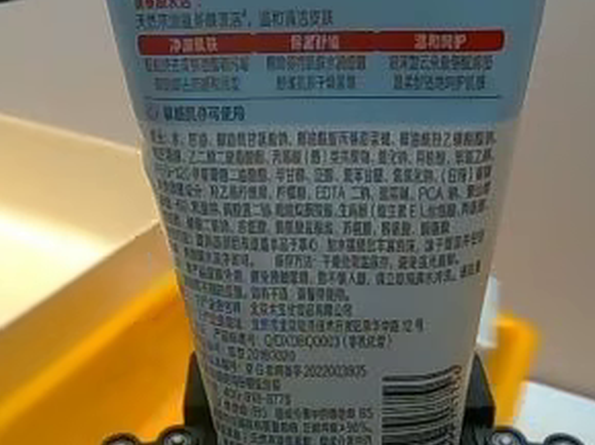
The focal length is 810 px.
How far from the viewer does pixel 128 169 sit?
0.534 m

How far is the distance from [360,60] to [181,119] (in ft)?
0.084

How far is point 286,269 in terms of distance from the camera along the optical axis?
12.1 centimetres

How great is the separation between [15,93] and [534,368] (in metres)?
0.392

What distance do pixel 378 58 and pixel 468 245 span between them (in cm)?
3.3

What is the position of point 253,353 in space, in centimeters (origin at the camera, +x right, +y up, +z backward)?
(-0.7, -2.2, -13.4)

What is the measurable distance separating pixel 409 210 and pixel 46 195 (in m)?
0.495

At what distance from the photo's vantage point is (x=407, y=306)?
0.123 metres

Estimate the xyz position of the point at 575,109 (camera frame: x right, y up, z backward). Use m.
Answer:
(0.145, 0.059, -0.421)

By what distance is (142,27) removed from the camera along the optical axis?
10.0cm

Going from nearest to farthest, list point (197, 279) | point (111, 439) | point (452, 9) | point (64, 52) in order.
point (452, 9), point (197, 279), point (111, 439), point (64, 52)

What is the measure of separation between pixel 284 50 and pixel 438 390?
0.217 ft

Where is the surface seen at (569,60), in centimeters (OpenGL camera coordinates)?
(13.9, 8.3, -41.4)

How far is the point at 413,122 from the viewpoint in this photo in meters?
0.104

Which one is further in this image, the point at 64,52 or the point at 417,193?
the point at 64,52

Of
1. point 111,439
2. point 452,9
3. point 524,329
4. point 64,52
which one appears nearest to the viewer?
point 452,9

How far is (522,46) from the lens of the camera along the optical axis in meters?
0.098

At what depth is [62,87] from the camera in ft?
1.791

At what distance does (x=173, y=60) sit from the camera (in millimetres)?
103

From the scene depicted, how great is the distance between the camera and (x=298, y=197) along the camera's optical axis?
0.370 ft

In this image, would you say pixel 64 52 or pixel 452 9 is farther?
pixel 64 52
